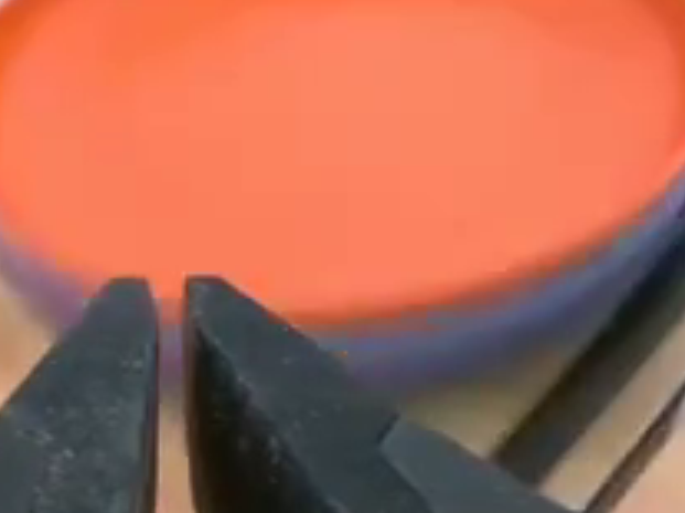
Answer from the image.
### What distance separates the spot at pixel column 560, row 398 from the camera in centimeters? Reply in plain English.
Roughly 25.0 cm.

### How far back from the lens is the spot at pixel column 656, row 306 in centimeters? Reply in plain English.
The depth is 26.3 cm.

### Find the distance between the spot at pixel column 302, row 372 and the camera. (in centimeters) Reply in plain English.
8.7 cm from the camera.

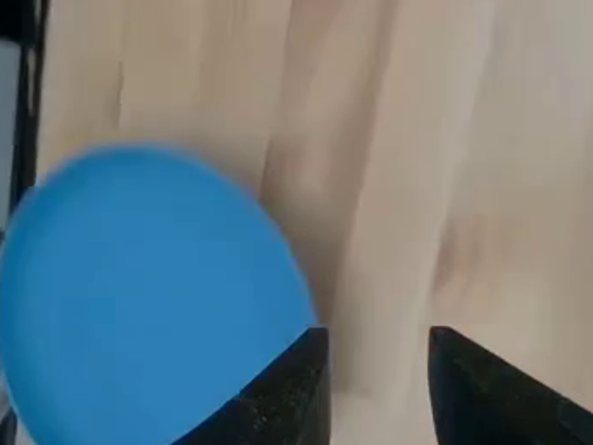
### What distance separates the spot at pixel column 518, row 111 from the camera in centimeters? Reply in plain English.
Roughly 22.8 cm.

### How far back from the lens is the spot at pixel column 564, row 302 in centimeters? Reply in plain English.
The depth is 22.5 cm.

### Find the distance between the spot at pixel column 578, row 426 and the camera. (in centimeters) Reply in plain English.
6.4 cm from the camera.

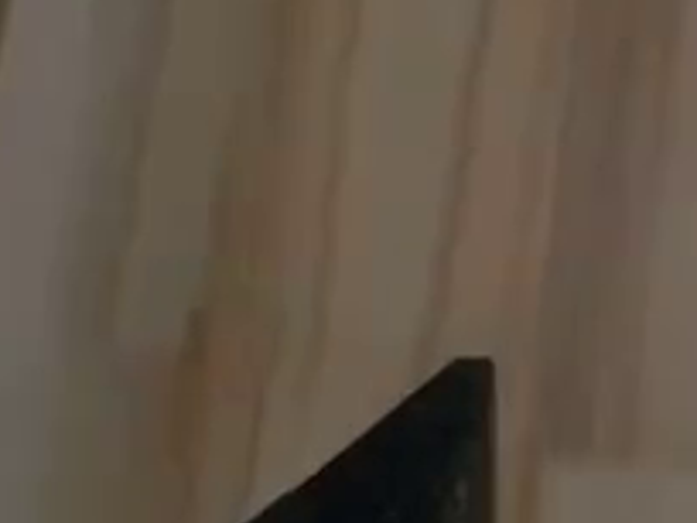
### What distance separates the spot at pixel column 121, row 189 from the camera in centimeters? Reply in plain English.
Roughly 31.2 cm.

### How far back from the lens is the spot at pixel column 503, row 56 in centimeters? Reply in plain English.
The depth is 27.7 cm.

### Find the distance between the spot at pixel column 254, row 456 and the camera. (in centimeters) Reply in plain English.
28.3 cm from the camera.

